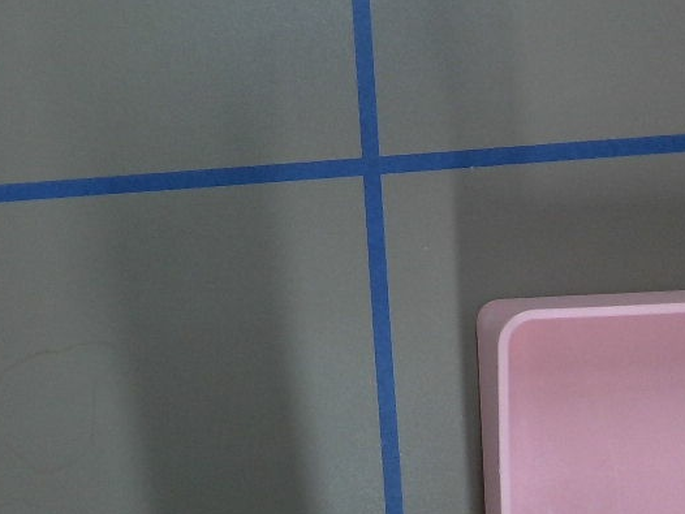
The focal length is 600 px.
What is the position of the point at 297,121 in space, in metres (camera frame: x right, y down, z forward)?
(-0.025, -0.076, 0.337)

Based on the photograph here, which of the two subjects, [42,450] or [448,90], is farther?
[42,450]

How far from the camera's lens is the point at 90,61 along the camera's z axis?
34.0 cm

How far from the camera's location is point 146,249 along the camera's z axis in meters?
0.345

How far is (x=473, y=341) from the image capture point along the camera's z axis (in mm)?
339

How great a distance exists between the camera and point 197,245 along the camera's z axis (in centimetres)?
34.3

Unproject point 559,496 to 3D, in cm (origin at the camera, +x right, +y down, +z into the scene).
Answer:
(12.2, 13.5, 33.9)

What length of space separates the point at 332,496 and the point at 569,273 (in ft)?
0.607

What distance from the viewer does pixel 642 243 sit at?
1.087ft

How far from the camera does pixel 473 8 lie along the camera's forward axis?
32.8cm

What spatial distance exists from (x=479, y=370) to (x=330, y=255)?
103 mm

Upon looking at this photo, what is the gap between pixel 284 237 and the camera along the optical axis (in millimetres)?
341

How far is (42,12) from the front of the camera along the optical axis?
0.339 metres

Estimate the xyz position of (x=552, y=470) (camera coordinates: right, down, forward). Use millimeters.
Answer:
(119, 120, 338)

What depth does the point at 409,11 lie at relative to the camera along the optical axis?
1.083ft

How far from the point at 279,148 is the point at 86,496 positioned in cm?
23.0

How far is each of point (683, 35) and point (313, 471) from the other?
1.050 ft

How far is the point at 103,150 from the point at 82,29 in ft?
0.224

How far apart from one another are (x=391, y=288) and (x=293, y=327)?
0.060m

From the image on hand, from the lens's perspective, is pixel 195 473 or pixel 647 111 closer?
pixel 647 111
